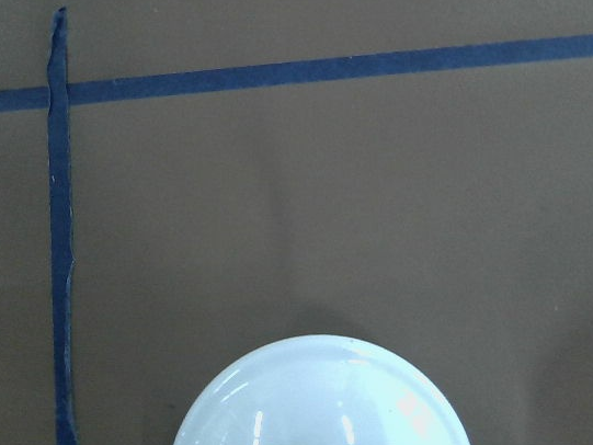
From this vantage point, how far off is the surface at <29, 328>?
1. 44.0 cm
2. 194.7 cm
3. 92.6 cm
4. 20.9 cm
Answer:
4. 20.9 cm
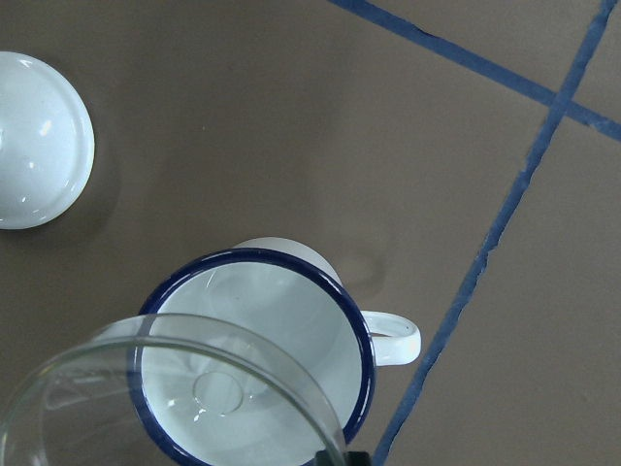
From this vantage point, how far off is the surface at <563, 75>?
1. 41.3 cm
2. 27.8 cm
Answer:
2. 27.8 cm
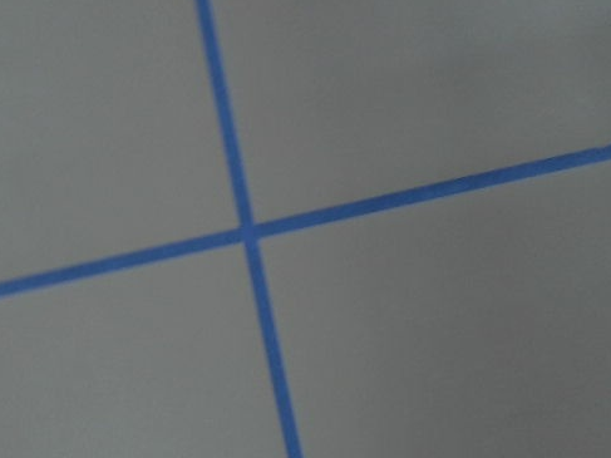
From this vantage point, how far off is the surface at <560, 1>?
1. 39.3 cm
2. 182.8 cm
3. 84.8 cm
4. 18.2 cm
Answer:
1. 39.3 cm
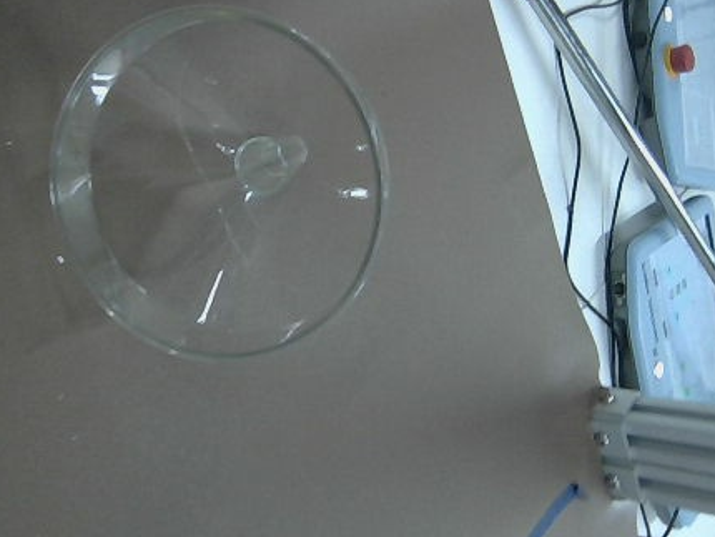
From this vantage point, how far off is the surface at <202, 486>?
1. 54.3 cm
2. 174.1 cm
3. 97.2 cm
4. 30.3 cm
Answer:
4. 30.3 cm
